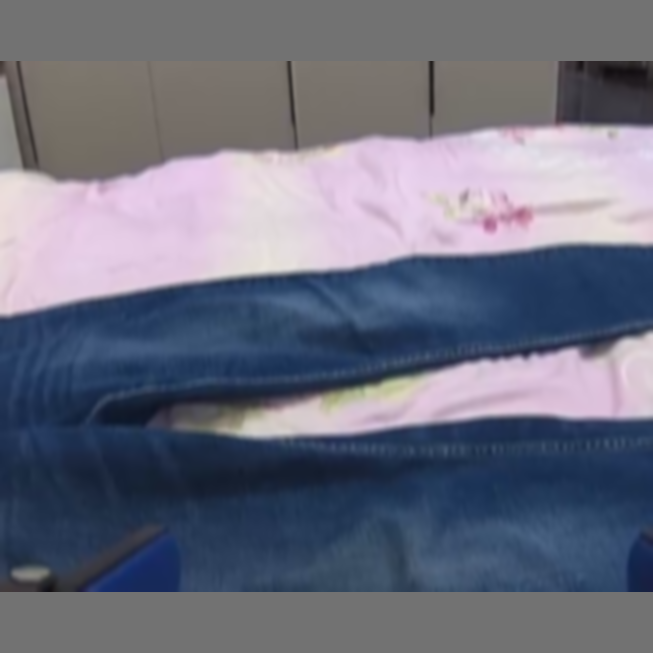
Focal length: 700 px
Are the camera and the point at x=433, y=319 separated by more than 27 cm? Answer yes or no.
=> Yes
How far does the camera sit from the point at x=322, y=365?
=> 56.9 cm
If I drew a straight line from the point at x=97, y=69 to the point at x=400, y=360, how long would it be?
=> 179.5 cm
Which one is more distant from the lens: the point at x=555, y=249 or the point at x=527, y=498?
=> The point at x=555, y=249
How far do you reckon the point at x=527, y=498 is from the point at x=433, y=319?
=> 23.0 cm
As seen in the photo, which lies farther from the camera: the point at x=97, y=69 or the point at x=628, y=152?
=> The point at x=97, y=69
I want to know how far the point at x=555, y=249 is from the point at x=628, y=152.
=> 37.7 cm
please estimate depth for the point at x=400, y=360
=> 57.7 cm
